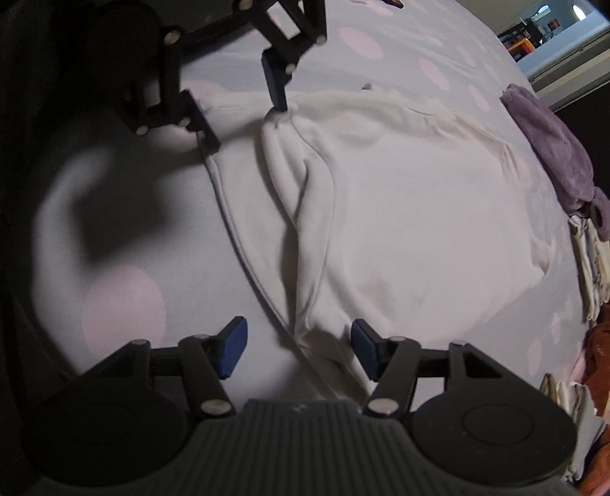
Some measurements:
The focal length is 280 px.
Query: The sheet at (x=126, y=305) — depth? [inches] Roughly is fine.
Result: 6
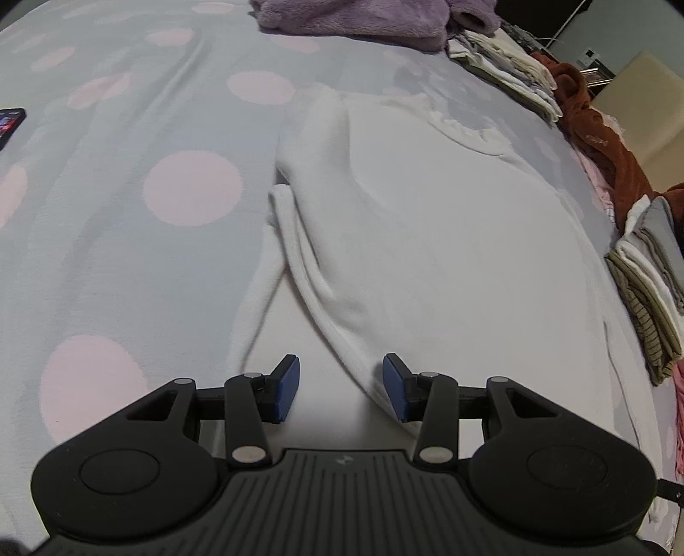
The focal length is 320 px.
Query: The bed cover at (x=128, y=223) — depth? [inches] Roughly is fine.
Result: 7
